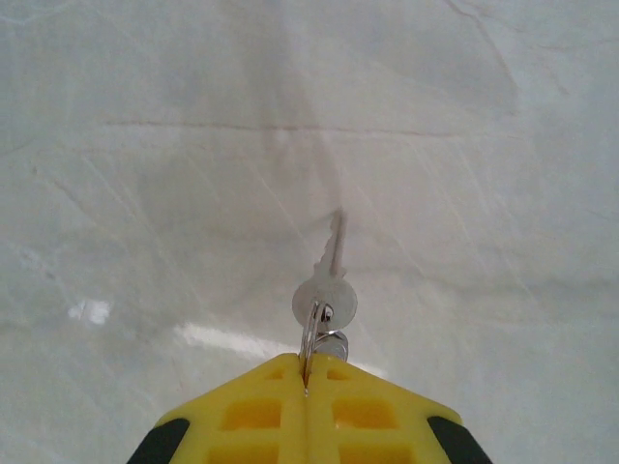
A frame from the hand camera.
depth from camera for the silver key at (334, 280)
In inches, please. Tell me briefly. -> 4.9 inches.
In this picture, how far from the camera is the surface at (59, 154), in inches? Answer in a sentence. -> Its depth is about 3.8 inches.
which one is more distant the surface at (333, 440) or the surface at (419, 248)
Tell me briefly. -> The surface at (419, 248), by depth.
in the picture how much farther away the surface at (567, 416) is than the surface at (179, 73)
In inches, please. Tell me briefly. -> 3.0 inches farther.
